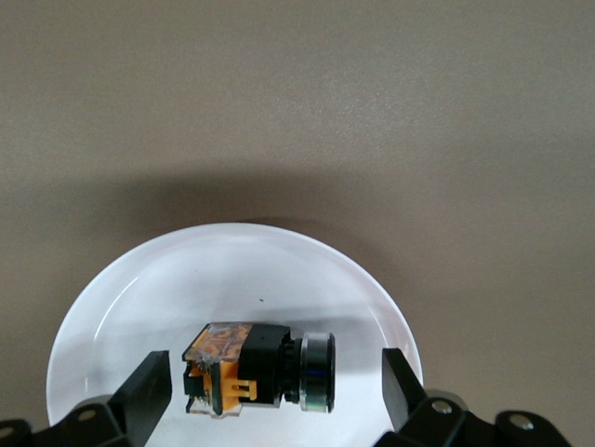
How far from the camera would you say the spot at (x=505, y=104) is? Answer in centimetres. 17.4 cm
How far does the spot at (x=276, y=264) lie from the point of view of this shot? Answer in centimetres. 17.4 cm
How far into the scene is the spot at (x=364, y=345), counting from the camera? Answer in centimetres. 18.7 cm
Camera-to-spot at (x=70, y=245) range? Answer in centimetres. 17.9 cm
